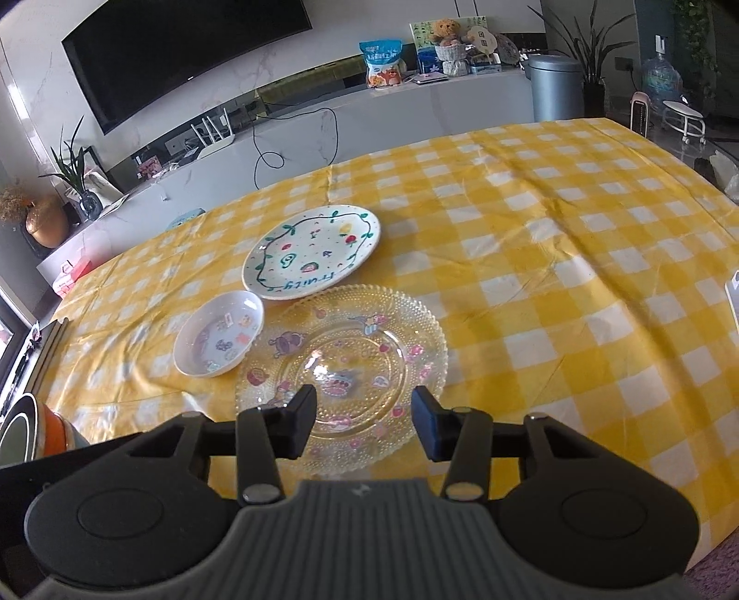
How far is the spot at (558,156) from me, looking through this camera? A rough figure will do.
roughly 15 in
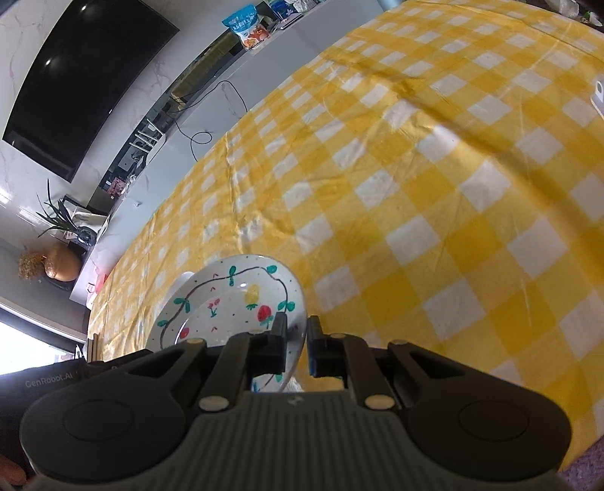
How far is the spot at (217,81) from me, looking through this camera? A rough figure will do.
roughly 52 in
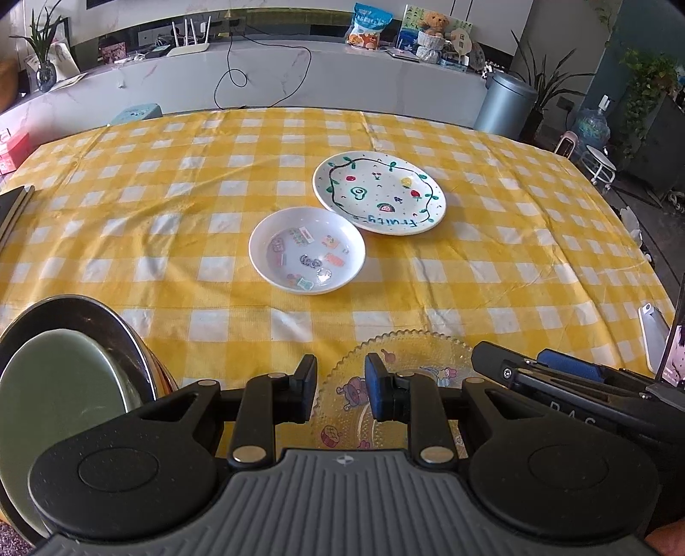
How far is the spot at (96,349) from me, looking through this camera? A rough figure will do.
roughly 4 in
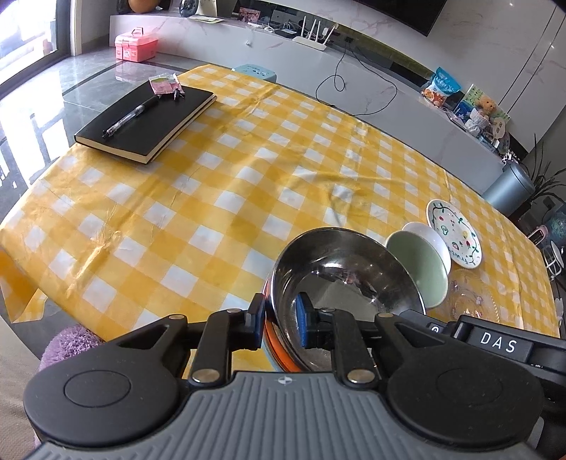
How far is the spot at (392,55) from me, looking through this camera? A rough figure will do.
roughly 53 in
